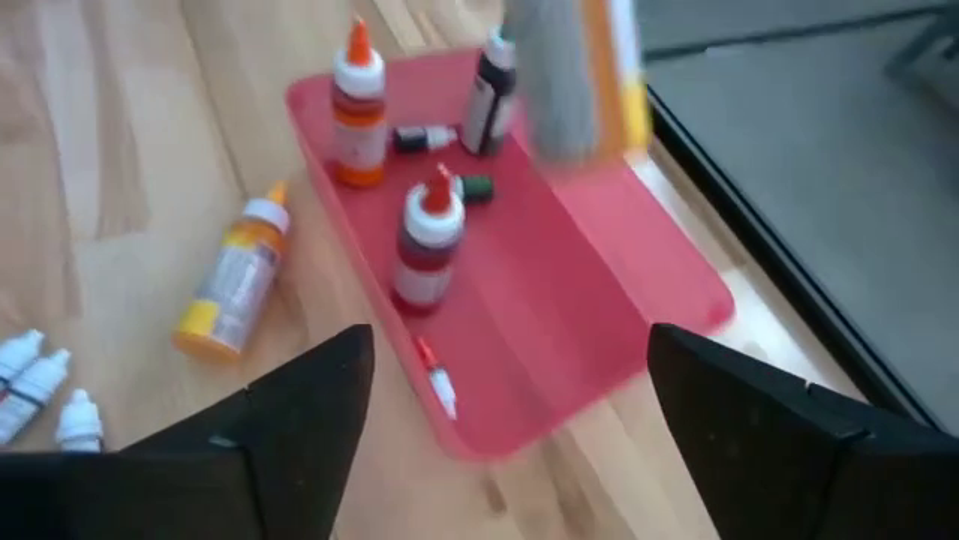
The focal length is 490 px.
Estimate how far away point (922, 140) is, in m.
2.122
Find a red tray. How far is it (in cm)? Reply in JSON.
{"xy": [534, 332], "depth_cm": 32.0}
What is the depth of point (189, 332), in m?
0.244
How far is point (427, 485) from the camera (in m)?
0.262
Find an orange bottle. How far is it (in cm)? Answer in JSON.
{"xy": [361, 68], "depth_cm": 27.1}
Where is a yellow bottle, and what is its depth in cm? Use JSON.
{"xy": [218, 321], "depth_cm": 25.1}
